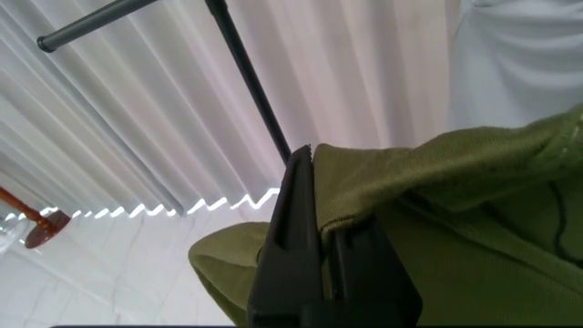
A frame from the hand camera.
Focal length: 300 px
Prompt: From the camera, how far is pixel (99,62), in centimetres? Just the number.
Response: 123.3

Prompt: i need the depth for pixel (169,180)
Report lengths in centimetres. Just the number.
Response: 171.3

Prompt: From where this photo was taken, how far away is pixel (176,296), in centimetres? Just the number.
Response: 140.1

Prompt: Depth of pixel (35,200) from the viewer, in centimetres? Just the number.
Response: 219.3

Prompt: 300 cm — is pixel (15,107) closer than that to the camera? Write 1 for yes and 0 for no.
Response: 1

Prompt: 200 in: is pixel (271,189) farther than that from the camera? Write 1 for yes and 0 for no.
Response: 0

